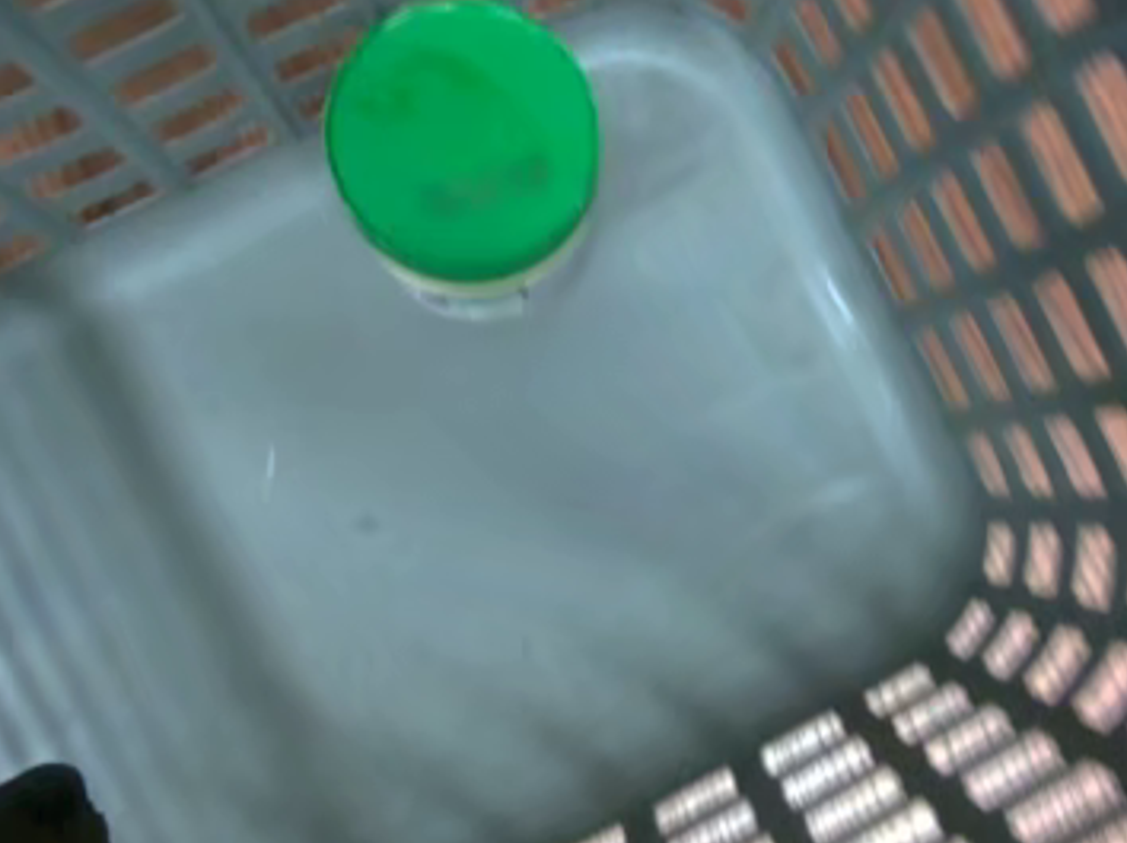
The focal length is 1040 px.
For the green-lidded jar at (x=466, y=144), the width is 7.0 centimeters.
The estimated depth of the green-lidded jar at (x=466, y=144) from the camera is 24.3 centimeters.
